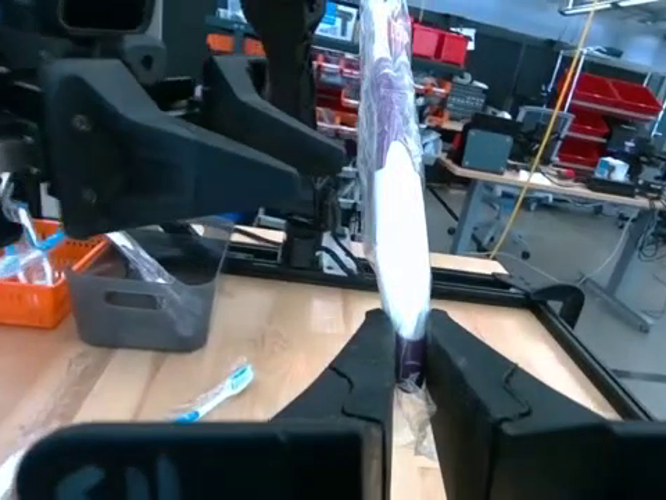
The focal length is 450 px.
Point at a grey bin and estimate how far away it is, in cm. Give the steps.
Position in the image: (131, 317)
Edges: (72, 301), (215, 285)
Size in the image = sqrt((215 - 72)^2 + (301 - 285)^2) = 144 px
Actual size ≈ 12.9 cm
Depth = focal length * actual size / size in the image = 450 * 12.9 / 144 = 40.3 cm
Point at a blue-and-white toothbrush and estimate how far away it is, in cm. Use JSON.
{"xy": [233, 386], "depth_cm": 41.5}
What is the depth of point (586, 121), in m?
4.69
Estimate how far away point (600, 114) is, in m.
4.68
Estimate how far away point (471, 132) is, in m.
2.15
